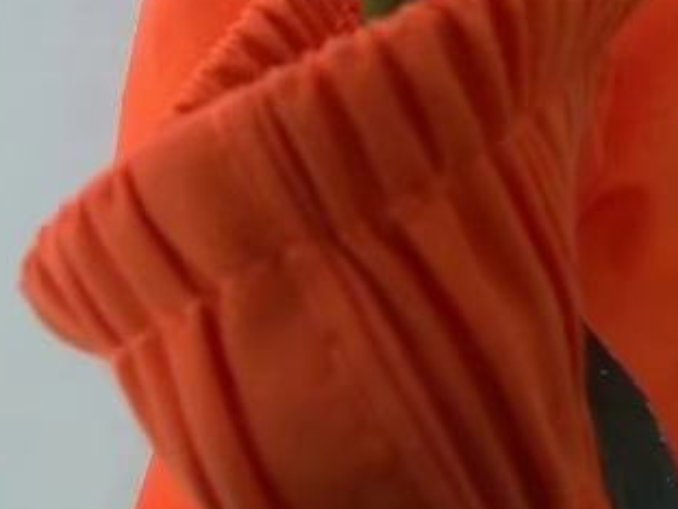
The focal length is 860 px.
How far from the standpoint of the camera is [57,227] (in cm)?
7.2

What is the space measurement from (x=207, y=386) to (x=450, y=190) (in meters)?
0.026

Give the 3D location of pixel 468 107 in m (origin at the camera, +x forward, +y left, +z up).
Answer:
(0.073, -0.011, 0.013)

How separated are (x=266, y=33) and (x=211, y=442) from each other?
0.038 metres

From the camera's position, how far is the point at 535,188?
0.077 m

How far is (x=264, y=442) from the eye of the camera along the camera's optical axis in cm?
7.0

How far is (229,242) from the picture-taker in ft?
0.230

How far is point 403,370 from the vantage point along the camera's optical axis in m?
0.071

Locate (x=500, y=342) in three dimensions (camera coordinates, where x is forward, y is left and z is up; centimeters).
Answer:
(7.3, -1.3, -0.7)

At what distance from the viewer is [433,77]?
0.071 meters

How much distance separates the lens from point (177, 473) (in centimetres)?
7.3

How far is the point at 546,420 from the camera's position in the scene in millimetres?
74

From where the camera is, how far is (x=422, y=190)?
0.073m

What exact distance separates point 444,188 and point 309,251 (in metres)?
0.013

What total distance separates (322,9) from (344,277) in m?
0.028

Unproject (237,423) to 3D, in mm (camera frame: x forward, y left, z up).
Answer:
(71, 8, -13)
